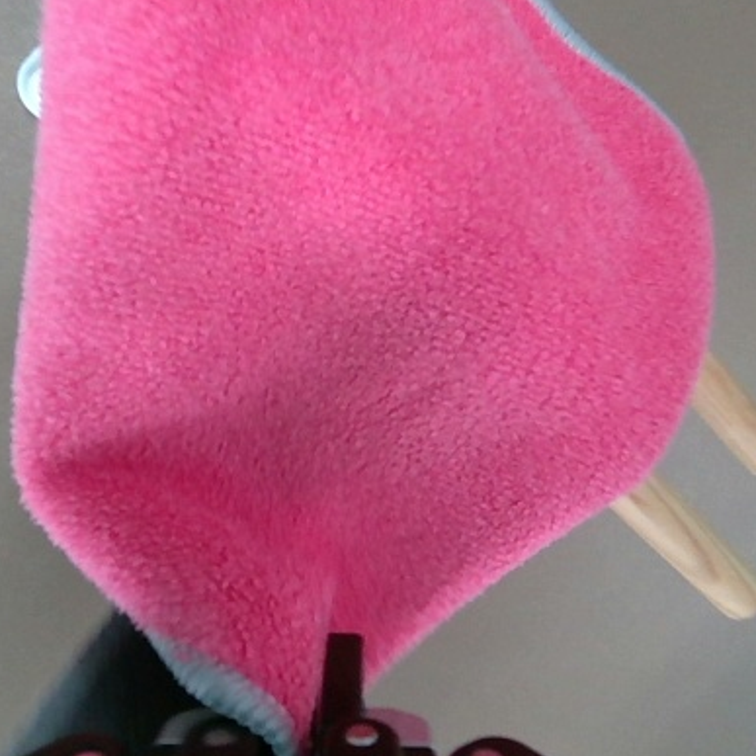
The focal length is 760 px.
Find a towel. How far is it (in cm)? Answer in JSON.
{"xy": [368, 274], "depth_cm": 14.7}
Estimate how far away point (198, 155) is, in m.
0.136
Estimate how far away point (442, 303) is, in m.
0.151
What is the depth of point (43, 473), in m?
0.129
